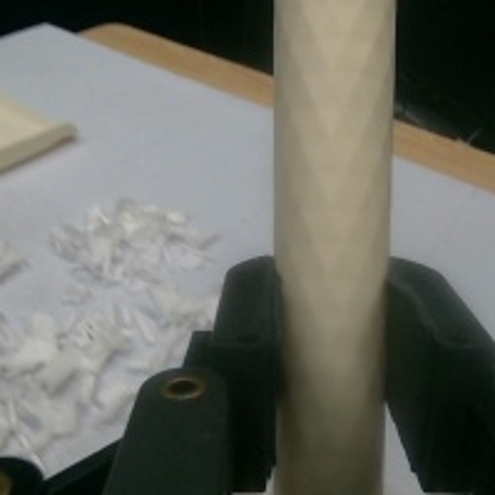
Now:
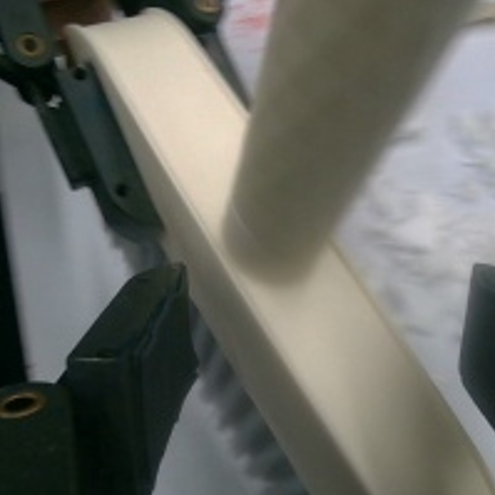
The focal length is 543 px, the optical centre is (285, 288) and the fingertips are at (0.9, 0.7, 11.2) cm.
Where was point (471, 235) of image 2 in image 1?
[90, 329]
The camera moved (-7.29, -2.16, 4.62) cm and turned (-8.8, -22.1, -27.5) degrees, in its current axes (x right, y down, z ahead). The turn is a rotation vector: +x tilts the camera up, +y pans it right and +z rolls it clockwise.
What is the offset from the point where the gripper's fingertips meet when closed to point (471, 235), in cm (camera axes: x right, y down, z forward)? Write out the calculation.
In image 1: (90, 329)
Lens distortion: small
Without the rotation = (90, 329) rotated by (8.8, 22.1, 27.5) degrees = (322, 206)
Parallax in x = 322 − 471 = -149 px
Pixels from centre = 322 − 285 = 37 px
Depth = (focal length × move right − pixels from centre × move ahead) / parallax = (543 × (-7.29) − 37 × 4.62) / (-149) = (-3958.47 − 170.94) / (-149) = -4129.41 / (-149) = 27.7 cm
Right of the camera = (x − centre x) × depth / focal length = (471 − 285) × 27.7 / 543 = 9.5 cm
Down from the camera = (y − centre y) × depth / focal length = (235 − 288) × 27.7 / 543 = -2.7 cm
Offset = (right, down, depth) − fingertips = (9.5, -2.7, 27.7) − (0.9, 0.7, 11.2) = (8.6, -3.4, 16.5) cm
Between the fingers? no
